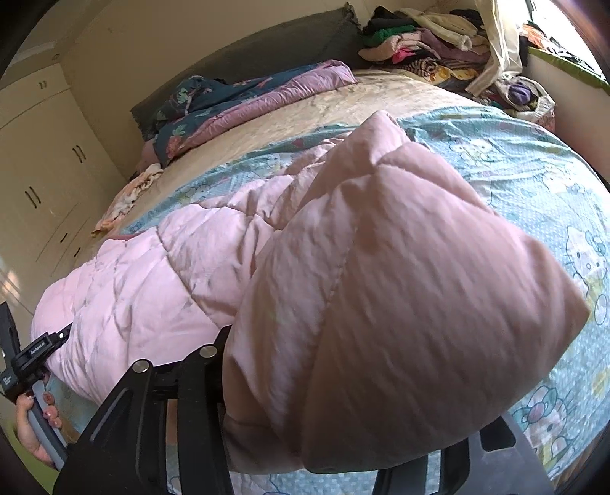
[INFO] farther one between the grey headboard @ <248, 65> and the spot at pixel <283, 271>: The grey headboard @ <248, 65>
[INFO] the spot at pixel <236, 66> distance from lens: 139.8 cm
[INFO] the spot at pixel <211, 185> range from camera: 53.1 cm
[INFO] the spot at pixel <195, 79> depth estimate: 106.5 cm
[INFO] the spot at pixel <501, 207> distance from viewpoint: 19.6 cm
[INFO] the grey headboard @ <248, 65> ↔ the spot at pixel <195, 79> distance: 57.4 cm
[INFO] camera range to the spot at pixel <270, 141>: 63.6 cm
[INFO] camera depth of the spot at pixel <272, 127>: 75.8 cm
